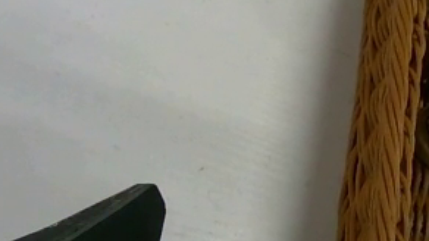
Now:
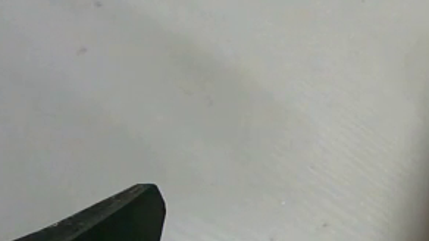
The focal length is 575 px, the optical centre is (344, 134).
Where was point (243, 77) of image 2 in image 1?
[88, 43]
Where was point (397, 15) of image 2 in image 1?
out of view
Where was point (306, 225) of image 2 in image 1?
[180, 173]
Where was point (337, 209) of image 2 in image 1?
[212, 152]
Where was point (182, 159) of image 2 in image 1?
[34, 132]
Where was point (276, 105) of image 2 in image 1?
[130, 63]
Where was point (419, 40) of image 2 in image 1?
out of view
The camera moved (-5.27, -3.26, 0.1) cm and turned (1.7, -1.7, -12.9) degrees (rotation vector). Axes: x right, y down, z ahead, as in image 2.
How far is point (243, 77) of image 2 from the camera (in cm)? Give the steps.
Match in image 1: (88, 43)
Lens distortion: small
With the camera's turn undone = (88, 43) rotated by (-1.7, 1.7, 12.9) degrees = (134, 9)
Parallax in x = 134 - 243 = -109 px
Pixels from centre = 134 - 344 = -210 px
Depth = (focal length * move right - pixels from centre * move ahead) / parallax = (575 * (-5.27) - (-210) * 0.1) / (-109) = (-3030.25 - (-21)) / (-109) = -3009.25 / (-109) = 27.6 cm
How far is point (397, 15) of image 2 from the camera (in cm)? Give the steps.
Match in image 1: out of view, so can't triangulate
Estimated depth: about 33.9 cm
